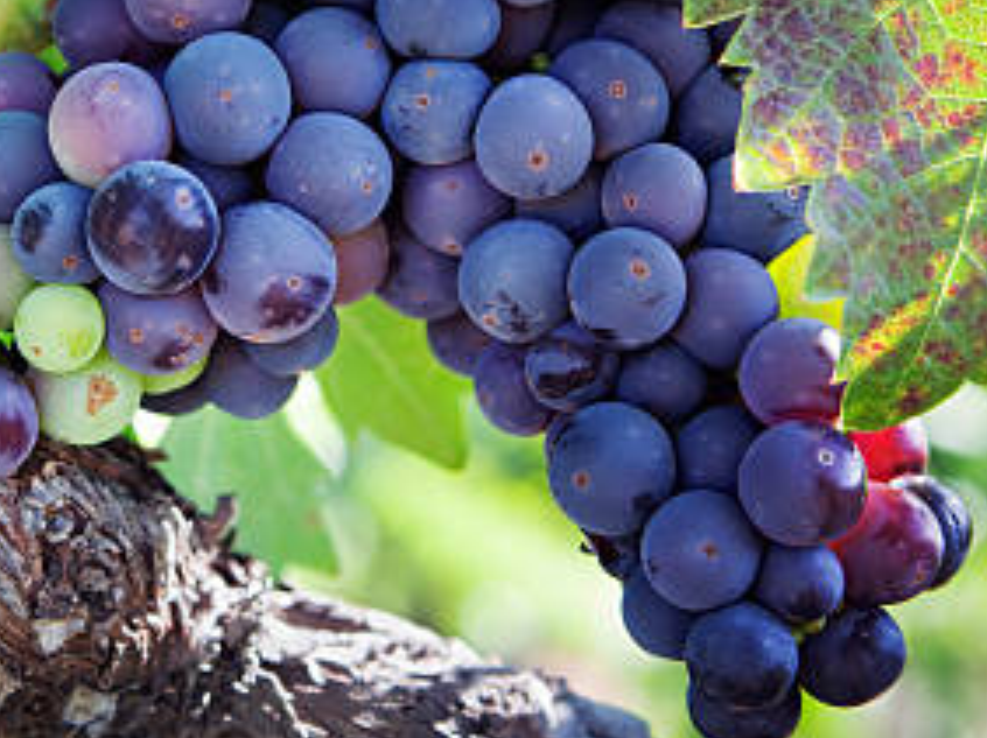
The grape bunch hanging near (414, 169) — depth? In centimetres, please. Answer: 35.6
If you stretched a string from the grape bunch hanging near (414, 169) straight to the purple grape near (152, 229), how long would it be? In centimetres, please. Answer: 3.9
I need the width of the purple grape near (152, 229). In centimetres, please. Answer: 1.5
